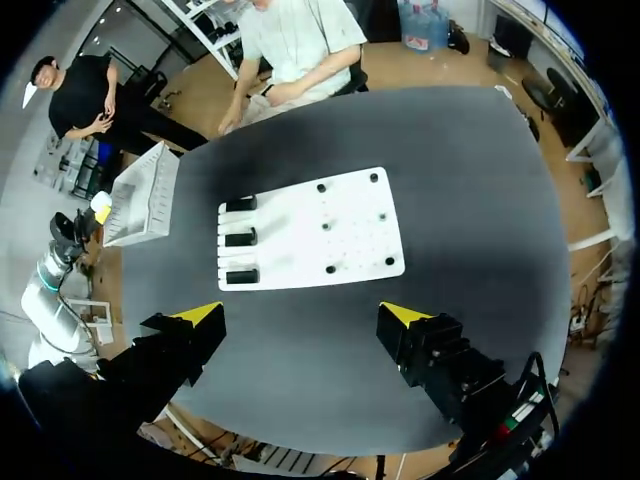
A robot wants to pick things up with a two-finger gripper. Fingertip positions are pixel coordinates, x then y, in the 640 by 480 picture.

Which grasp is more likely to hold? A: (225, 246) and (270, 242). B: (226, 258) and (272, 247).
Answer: A

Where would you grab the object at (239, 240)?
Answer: [[246, 228], [247, 253]]

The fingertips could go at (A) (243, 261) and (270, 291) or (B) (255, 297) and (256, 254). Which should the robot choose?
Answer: B

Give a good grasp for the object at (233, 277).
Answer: [[245, 265], [247, 290]]

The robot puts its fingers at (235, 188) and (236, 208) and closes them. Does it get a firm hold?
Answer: No

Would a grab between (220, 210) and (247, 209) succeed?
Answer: No

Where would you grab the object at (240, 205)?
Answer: [[244, 196], [245, 218]]

